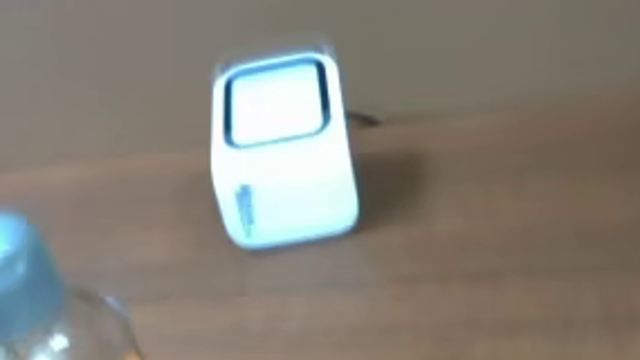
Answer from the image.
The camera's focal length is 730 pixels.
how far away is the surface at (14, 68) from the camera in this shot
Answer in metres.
About 0.673 m
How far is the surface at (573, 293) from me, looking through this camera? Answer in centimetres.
About 37.9 cm
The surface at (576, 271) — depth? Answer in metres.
About 0.394 m
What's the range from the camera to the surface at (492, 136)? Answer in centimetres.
About 56.8 cm
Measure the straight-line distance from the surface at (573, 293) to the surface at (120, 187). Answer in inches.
About 15.6 in
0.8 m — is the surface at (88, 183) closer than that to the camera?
Yes
